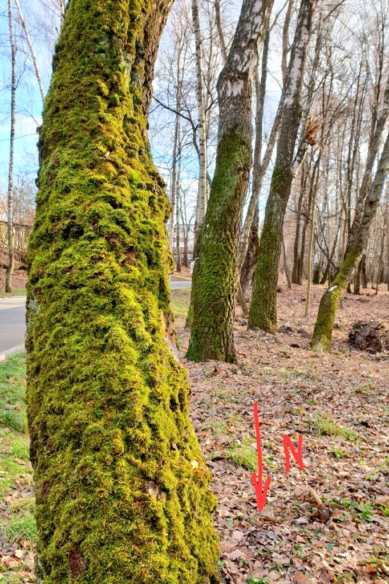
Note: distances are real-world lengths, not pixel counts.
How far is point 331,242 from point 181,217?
81.1ft

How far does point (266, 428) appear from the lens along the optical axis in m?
4.50

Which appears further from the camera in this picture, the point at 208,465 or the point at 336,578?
the point at 208,465

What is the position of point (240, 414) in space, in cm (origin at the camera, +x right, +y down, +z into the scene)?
(60, 159, 484)

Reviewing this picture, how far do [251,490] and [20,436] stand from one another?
9.30 feet

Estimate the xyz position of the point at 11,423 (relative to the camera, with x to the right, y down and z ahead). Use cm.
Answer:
(-226, 162, 459)

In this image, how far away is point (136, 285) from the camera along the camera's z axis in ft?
5.03

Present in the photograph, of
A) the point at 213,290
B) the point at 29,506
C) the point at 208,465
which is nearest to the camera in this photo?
the point at 29,506

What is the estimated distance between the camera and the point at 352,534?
2.69 metres

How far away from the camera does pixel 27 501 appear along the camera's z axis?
3.11m

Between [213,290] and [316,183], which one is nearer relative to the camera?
[213,290]

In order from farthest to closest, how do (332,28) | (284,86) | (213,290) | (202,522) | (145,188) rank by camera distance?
(332,28), (284,86), (213,290), (145,188), (202,522)

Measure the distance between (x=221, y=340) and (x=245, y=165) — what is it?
3.09 metres

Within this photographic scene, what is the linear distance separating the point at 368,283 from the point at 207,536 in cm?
4500

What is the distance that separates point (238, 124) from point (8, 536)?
6.36 meters

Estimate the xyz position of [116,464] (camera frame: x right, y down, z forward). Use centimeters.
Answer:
(-24, 52, 113)

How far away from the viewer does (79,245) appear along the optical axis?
1503mm

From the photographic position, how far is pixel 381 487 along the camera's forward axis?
10.8ft

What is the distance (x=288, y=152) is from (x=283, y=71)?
6.55 metres

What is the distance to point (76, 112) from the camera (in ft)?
5.69

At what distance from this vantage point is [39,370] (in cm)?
138

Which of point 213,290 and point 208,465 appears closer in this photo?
point 208,465

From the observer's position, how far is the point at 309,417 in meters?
4.76
